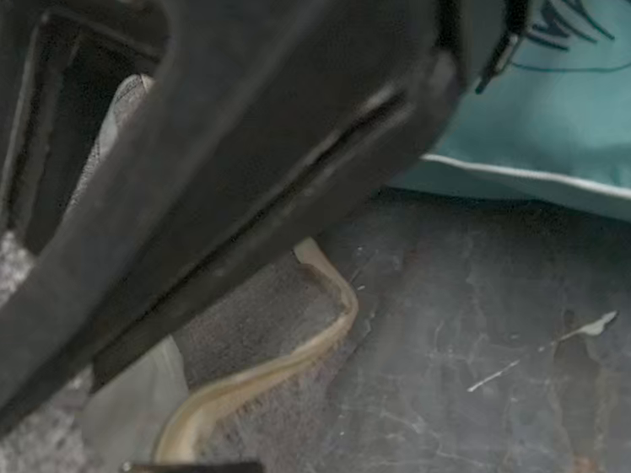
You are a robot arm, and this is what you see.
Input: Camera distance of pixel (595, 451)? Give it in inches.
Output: About 10.1 inches.
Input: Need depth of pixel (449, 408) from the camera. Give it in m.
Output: About 0.275 meters.
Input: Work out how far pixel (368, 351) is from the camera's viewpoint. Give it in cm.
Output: About 30.1 centimeters.
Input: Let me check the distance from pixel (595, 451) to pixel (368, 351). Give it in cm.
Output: About 8.9 centimeters.
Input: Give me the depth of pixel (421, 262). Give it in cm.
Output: About 32.9 centimeters.
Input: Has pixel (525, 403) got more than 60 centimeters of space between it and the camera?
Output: No.
